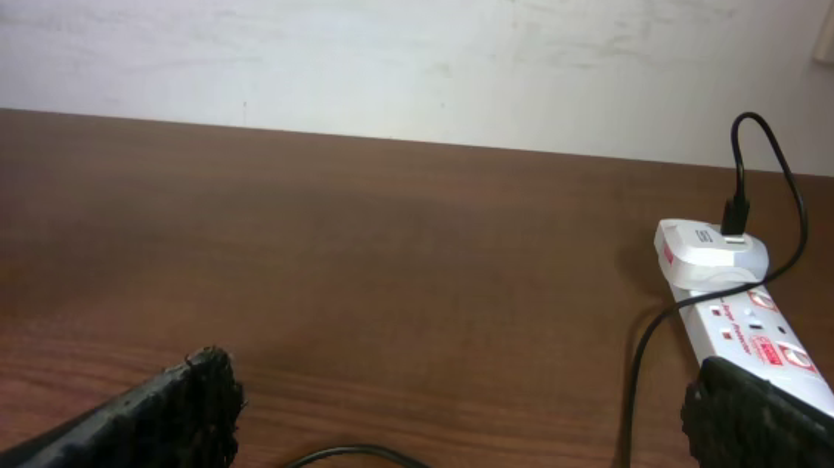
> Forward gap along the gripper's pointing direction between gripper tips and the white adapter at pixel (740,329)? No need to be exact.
Roughly 18 cm
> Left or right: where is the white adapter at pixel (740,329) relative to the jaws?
Right
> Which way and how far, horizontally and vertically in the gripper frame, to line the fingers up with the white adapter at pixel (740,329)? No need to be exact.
Right 18 cm; down 14 cm
